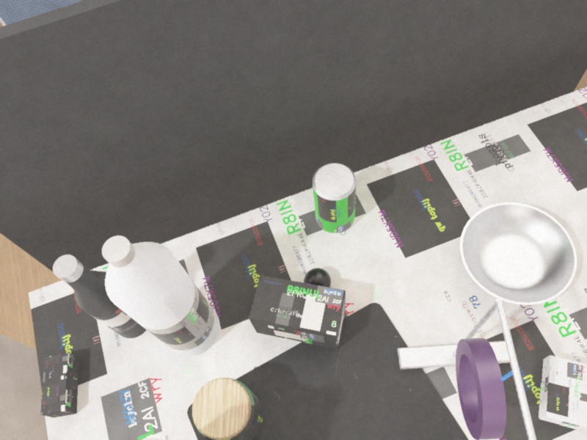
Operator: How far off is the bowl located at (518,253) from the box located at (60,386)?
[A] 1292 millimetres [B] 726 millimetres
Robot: B
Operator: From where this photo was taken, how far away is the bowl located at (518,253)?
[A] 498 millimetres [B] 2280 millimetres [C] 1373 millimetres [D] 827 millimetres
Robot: D
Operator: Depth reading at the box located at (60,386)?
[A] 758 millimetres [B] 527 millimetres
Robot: A
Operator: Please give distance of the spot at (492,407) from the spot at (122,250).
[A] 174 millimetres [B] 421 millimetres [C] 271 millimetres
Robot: B
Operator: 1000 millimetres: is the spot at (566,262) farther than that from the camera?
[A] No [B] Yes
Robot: A
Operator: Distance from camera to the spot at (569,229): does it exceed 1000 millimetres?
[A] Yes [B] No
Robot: B
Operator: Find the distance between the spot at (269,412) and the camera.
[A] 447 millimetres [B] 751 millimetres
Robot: B
